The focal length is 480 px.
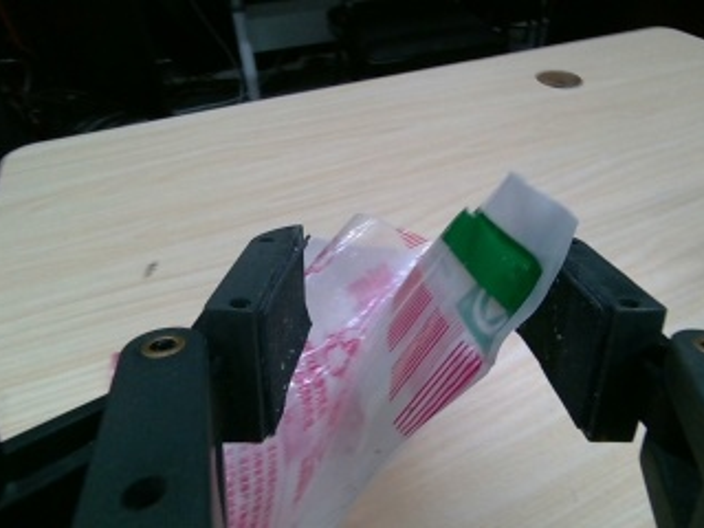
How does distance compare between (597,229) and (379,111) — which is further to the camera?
(379,111)

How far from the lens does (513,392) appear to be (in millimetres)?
239

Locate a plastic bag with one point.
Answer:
(412, 331)

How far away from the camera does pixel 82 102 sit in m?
1.703

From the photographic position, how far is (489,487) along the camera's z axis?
0.207 m

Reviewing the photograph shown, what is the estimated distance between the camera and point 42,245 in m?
0.342

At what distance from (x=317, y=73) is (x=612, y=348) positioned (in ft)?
6.820

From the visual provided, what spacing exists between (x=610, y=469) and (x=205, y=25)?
195.0 centimetres

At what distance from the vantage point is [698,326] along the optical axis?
261 mm

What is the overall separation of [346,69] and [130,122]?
851mm

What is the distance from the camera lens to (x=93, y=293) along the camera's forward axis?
0.306m

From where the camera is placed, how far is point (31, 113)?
1623mm

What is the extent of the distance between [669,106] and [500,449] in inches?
16.72

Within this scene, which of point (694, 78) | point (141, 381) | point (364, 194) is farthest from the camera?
point (694, 78)

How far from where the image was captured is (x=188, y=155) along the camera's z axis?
0.422m

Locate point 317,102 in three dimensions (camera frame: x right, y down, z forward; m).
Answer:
(-0.034, -0.165, 0.487)

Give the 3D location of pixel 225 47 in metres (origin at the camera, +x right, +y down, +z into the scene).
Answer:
(-0.470, -0.812, 1.805)

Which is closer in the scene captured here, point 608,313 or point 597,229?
point 608,313
